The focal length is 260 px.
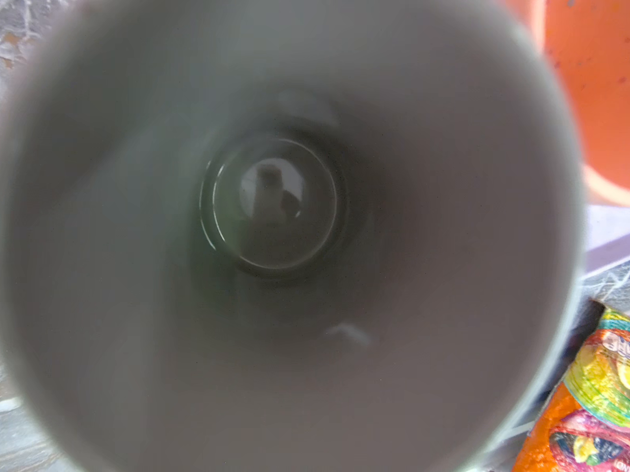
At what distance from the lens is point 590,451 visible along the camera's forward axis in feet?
0.656

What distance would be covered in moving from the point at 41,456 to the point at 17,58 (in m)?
0.215

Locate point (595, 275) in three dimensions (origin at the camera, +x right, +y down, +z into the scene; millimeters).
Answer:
(195, 26, 208)

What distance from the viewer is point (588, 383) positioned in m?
0.200

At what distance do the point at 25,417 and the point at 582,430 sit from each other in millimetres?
358

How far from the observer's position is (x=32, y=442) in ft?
0.484

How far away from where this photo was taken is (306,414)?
0.061 metres

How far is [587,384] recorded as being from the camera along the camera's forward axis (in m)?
0.200

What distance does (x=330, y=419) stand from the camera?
0.059 meters

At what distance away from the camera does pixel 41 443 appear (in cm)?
14.9

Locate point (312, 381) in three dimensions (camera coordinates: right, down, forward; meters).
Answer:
(-0.001, 0.036, 0.070)

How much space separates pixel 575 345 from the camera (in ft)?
0.717

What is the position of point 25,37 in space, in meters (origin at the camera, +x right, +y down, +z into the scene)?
(-0.135, -0.087, 0.109)

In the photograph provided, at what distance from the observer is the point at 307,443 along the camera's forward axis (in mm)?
54

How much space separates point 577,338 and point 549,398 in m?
0.047
